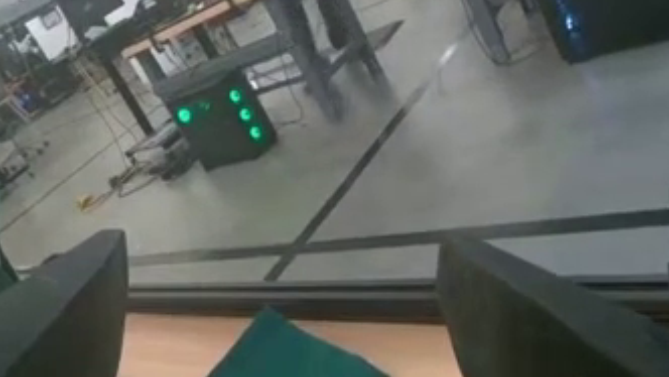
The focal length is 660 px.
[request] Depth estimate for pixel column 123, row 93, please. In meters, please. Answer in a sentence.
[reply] From the viewpoint of this photo, pixel column 123, row 93 is 2.98 m away.
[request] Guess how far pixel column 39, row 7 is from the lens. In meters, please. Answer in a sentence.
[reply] Along the camera's viewing axis, pixel column 39, row 7 is 2.80 m out.
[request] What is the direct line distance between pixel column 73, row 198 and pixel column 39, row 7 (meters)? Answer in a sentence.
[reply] The segment joining pixel column 73, row 198 and pixel column 39, row 7 has a length of 0.94 m.
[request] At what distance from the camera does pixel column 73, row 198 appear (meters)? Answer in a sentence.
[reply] The range from the camera to pixel column 73, row 198 is 3.09 m.
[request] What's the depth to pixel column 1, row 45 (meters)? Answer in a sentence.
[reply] The camera sees pixel column 1, row 45 at a depth of 2.84 m.
